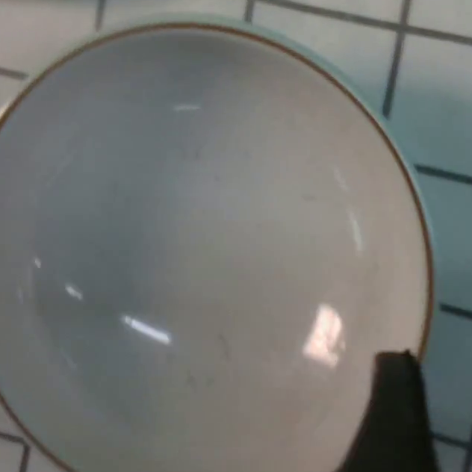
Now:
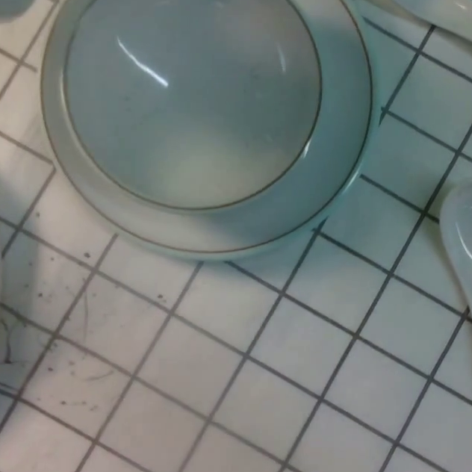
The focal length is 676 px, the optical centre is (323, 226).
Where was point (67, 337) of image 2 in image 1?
out of view
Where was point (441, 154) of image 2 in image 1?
out of view
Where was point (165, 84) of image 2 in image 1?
out of view
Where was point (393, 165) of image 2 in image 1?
out of view
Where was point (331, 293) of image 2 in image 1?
out of view
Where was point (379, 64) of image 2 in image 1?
out of view
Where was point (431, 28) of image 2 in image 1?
out of view
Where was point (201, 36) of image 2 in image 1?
out of view
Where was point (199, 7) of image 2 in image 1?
out of view
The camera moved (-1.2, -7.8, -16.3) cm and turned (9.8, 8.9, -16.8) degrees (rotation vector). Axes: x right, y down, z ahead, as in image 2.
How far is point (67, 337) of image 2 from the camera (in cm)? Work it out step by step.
Same point in image 1: out of view, so can't triangulate
Estimated depth ≈ 36.5 cm
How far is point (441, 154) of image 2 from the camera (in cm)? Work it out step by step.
Same point in image 1: out of view, so can't triangulate
Estimated depth ≈ 38.1 cm
